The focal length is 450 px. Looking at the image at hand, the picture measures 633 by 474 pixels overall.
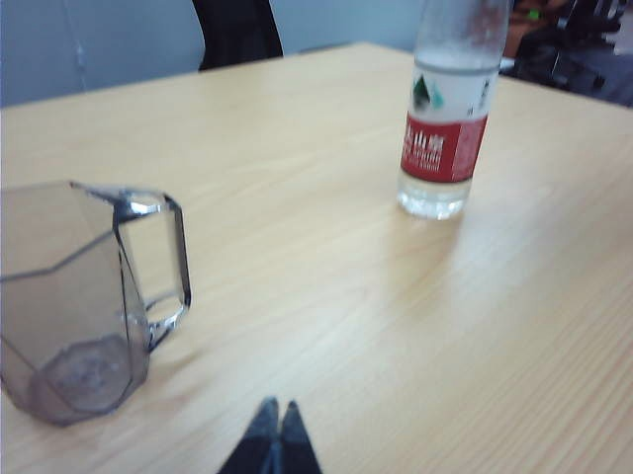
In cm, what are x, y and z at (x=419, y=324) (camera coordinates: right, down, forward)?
(6.1, 5.5, 28.7)

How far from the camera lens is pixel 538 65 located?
9.115 feet

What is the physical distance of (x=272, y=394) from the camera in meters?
0.243

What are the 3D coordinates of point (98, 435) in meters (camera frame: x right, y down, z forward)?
(-0.112, 0.098, 0.223)

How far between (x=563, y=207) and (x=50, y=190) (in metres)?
0.398

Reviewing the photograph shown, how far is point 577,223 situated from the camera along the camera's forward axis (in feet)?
1.271

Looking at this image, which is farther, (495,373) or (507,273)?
(507,273)

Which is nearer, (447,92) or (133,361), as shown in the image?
(133,361)

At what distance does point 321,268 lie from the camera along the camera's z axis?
0.334 meters

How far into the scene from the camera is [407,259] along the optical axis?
0.344m

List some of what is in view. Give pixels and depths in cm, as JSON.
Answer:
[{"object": "mug", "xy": [84, 297], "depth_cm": 18.7}]

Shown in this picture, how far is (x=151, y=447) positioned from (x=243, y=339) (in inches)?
3.05

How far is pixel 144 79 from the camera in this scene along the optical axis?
70.22 inches

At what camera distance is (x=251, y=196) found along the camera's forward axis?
0.421 meters

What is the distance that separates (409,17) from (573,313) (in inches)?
103.42

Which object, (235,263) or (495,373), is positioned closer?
(495,373)

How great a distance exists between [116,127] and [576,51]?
3001mm

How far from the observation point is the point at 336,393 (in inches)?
9.60
